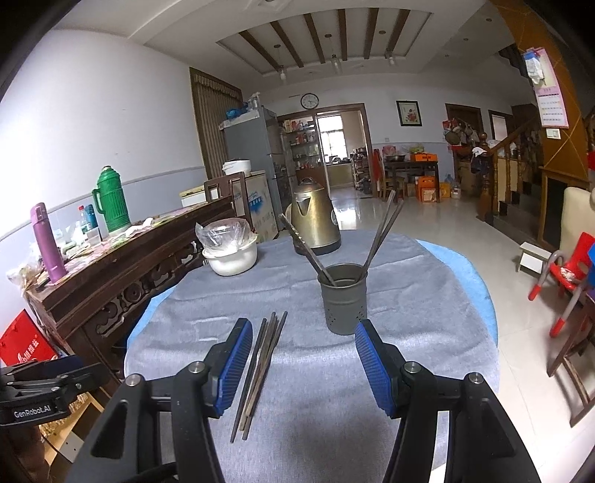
* **3D dist point (313, 73) to point (431, 325):** 15.3 feet
* **camera distance point (313, 73) minus point (199, 92):** 3.6 feet
* **point-to-point distance point (199, 92)–point (257, 174):** 4.9 feet
* **point (257, 174) depth estimate:** 8.0 feet
* **excess range of point (431, 325) relative to point (423, 373):** 0.9 feet
